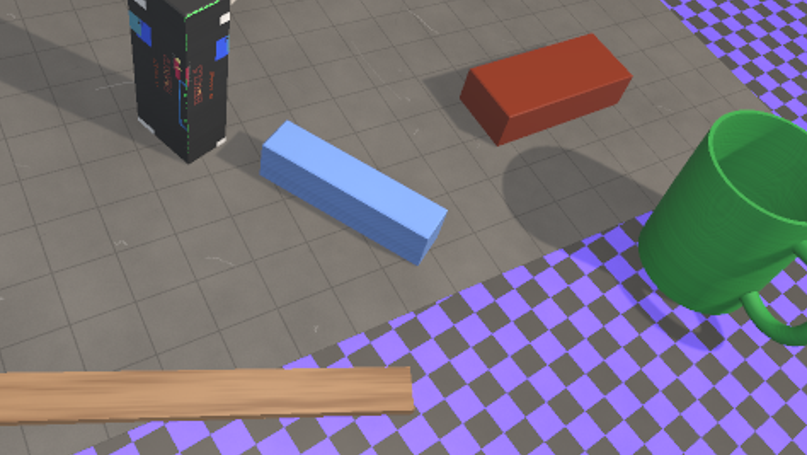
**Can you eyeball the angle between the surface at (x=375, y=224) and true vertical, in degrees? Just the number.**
0

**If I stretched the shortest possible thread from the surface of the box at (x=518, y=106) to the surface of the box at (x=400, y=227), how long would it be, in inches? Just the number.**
3.2

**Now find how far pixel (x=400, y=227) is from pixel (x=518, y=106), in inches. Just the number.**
4.5

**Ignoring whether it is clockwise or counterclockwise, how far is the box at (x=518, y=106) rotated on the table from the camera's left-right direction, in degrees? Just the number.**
31

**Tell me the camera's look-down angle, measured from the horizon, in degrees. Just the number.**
53

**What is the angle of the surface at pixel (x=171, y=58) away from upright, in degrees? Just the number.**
0

